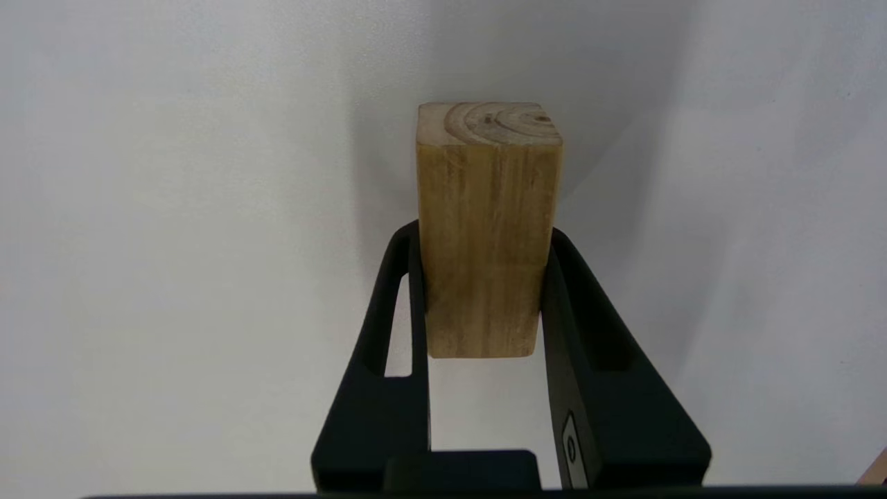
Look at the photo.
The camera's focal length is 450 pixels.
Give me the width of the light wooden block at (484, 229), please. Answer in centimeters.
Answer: The real width of the light wooden block at (484, 229) is roughly 2.8 centimeters.
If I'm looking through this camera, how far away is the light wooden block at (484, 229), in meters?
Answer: The camera sees the light wooden block at (484, 229) at a depth of 0.095 meters.
